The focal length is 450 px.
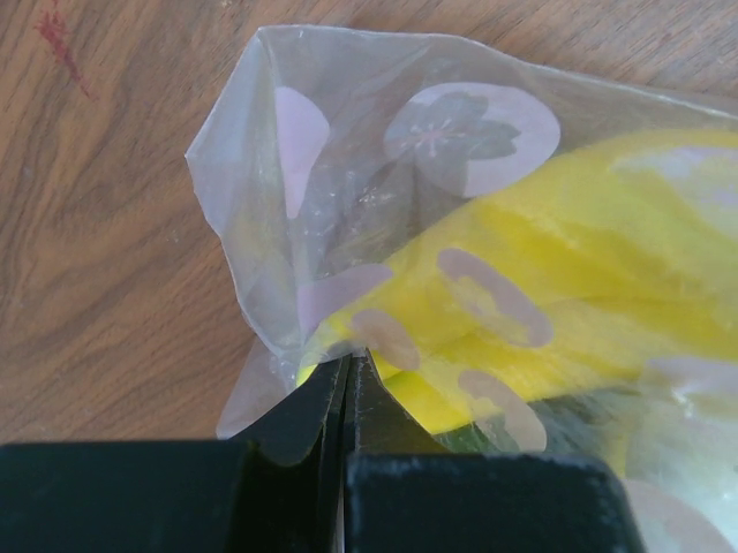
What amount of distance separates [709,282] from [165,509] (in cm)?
16.5

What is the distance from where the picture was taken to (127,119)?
0.513 feet

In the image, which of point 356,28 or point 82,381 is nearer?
point 356,28

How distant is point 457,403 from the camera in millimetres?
169

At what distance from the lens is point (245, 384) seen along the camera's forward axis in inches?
8.23

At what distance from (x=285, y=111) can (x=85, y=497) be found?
0.14 m

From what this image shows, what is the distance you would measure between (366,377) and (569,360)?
0.09 m

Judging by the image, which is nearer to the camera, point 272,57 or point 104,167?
point 272,57

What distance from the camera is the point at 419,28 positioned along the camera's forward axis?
0.13 m

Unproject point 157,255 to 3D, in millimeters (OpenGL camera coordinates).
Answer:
(-89, 10, -182)

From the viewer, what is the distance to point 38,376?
23.1cm

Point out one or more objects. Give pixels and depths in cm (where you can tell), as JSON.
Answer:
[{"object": "brown wooden worktop", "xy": [103, 230], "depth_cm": 18.1}, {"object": "clear crinkly plastic zip-top bag", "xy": [379, 173]}]

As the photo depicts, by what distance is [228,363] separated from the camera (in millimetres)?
205

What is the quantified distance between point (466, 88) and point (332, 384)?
0.10 meters

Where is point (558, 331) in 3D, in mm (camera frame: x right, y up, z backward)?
(64, -18, -157)

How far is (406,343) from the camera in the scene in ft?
0.53

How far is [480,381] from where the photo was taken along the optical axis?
0.544 feet

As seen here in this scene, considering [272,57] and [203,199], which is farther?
[203,199]
